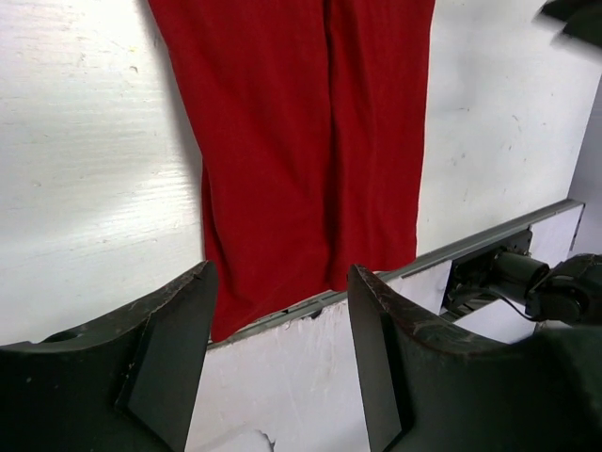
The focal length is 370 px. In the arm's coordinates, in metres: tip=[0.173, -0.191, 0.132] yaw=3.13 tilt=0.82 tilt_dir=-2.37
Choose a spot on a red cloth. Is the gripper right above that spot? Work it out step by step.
Red cloth: pixel (304, 91)
Going straight down, the gripper lands at: (178, 207)
Error right in the image ~ 0.093 m
Error up in the image ~ 0.070 m
Image right, in the arm's axes = (cos(yaw), sin(yaw)) = (cos(3.13), sin(3.13)) = (-1.000, 0.012)
Image up, in the arm's axes = (-sin(yaw), cos(yaw)) = (-0.012, -1.000)
Move = error right * image right + error up * image up = 0.093 * (-1.000, 0.012) + 0.070 * (-0.012, -1.000) = (-0.094, -0.069) m
New position = tip + move = (0.173, -0.191) + (-0.094, -0.069) = (0.079, -0.260) m
Distance to move = sqrt((-0.094)**2 + (-0.069)**2) = 0.117 m
Lined up (within 0.02 m)? 0.117 >= 0.02, so no
